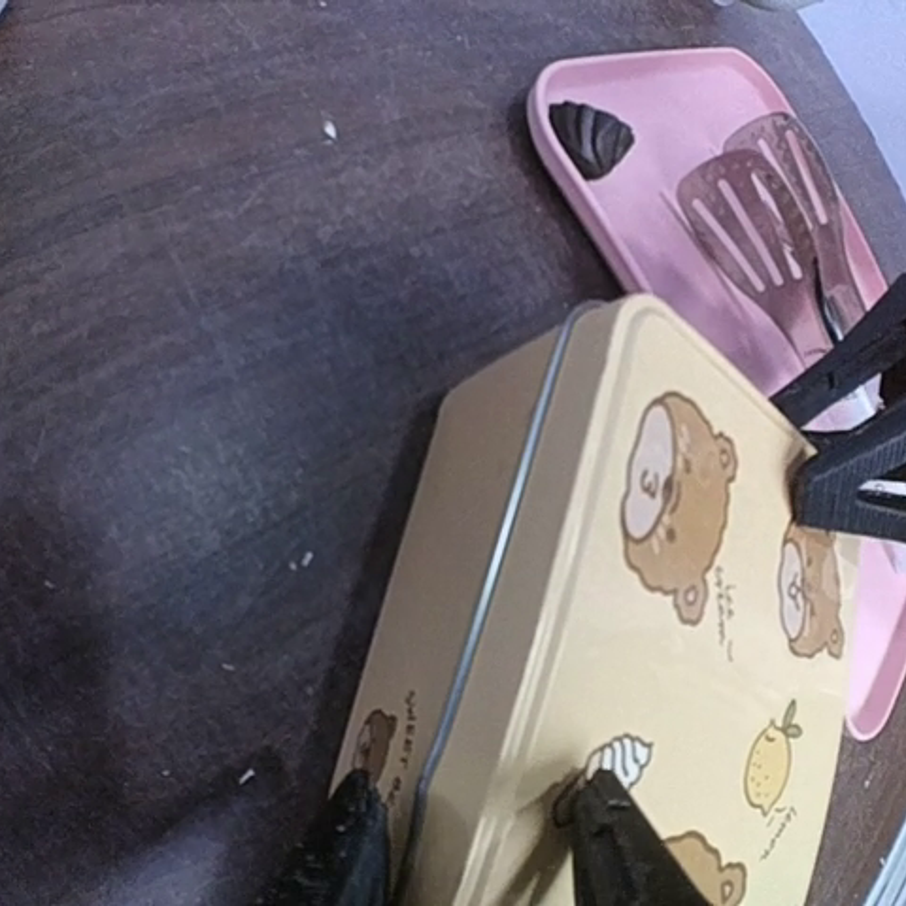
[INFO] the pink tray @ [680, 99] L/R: right
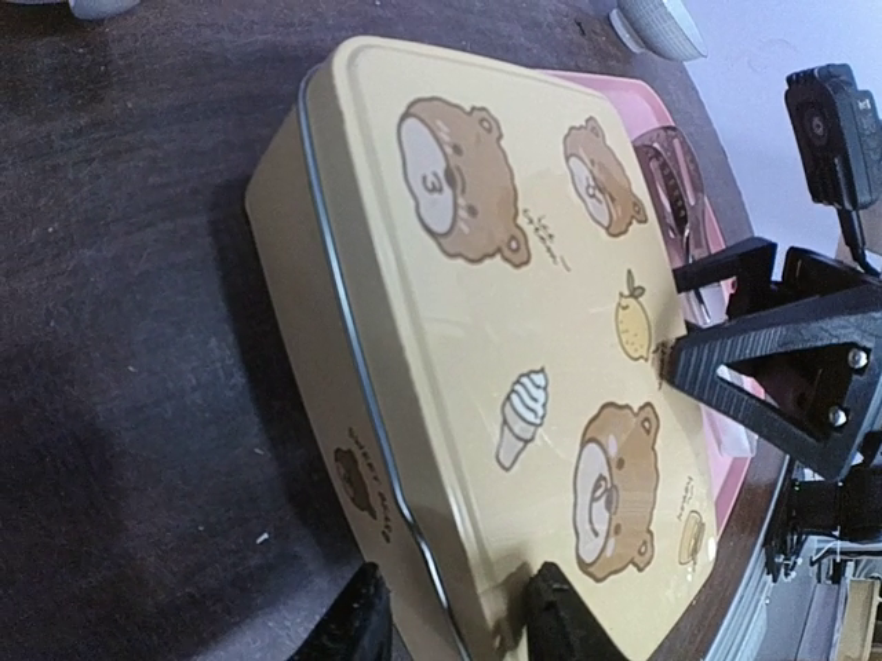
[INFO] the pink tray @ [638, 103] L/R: right
